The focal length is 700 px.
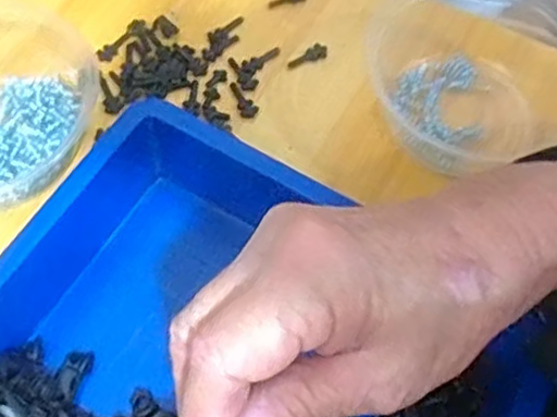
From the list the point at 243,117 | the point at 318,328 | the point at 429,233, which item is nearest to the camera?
the point at 318,328

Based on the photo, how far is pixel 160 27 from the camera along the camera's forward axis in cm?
47.4

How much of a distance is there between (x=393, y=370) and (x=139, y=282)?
0.198 meters

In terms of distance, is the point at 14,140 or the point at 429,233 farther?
the point at 14,140

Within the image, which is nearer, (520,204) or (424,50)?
(520,204)

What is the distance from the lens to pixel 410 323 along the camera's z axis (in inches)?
8.69

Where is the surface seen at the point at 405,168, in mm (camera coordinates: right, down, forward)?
(78, -25, 436)

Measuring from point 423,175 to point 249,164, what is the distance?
0.123m

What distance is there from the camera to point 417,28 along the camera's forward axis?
19.12 inches

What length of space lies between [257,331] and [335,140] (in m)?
0.250

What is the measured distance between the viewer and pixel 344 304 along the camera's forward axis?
0.699 ft

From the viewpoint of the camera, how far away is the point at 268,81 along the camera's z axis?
1.528 ft

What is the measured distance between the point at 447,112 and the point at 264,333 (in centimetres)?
28.3

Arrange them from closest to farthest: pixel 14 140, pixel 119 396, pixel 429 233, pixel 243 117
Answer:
pixel 429 233 < pixel 119 396 < pixel 14 140 < pixel 243 117

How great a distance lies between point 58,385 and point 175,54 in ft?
0.752

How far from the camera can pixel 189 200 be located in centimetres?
40.3

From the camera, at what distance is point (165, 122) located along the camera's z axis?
0.374 meters

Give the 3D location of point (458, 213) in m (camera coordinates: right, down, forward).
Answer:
(0.062, 0.002, 0.246)

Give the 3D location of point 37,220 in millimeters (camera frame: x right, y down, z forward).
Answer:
(-138, 7, 398)

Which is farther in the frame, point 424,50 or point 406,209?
point 424,50

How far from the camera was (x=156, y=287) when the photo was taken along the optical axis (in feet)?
1.276

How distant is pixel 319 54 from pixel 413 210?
25.6cm

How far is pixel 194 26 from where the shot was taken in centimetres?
48.3
